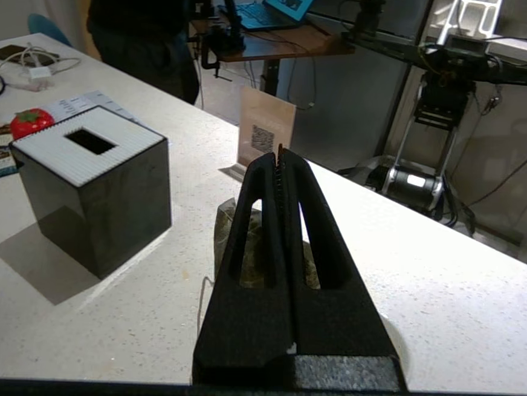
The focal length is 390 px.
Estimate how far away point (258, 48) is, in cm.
135.3
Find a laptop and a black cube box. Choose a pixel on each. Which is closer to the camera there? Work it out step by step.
Laptop: pixel (280, 13), depth ≈ 161.3 cm
Black cube box: pixel (92, 161), depth ≈ 44.9 cm
Compare the depths: 44.9 < 161.3
Closer to the camera: black cube box
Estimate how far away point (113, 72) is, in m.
1.026
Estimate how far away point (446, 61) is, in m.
1.194
